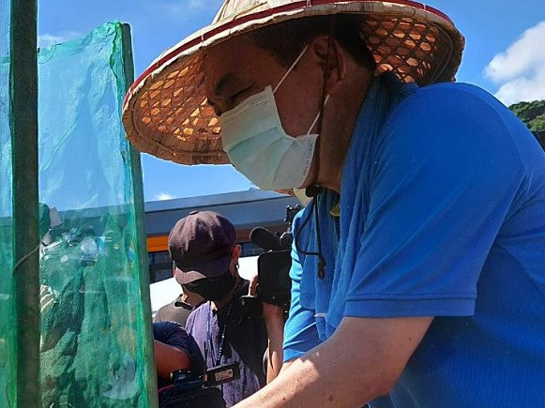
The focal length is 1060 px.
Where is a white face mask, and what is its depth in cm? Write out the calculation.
Pixel: (266, 142)
Opposite edges: (249, 97), (287, 188)
Span in the image = sqrt((287 - 249)^2 + (188 - 97)^2) = 99 px
Physical span: about 13.5 cm
Depth = focal length * physical span / span in the image = 1060 * 13.5 / 99 = 144.5 cm
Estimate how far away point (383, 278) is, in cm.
122.7
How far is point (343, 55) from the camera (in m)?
1.402
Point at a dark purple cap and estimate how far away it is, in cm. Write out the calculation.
Pixel: (201, 246)
Opposite edges: (178, 282), (219, 215)
Span in the image = sqrt((219 - 178)^2 + (282 - 215)^2) = 79 px
Physical span: about 17.7 cm
Depth = focal length * physical span / span in the image = 1060 * 17.7 / 79 = 237.5 cm
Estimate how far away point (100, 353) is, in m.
2.177
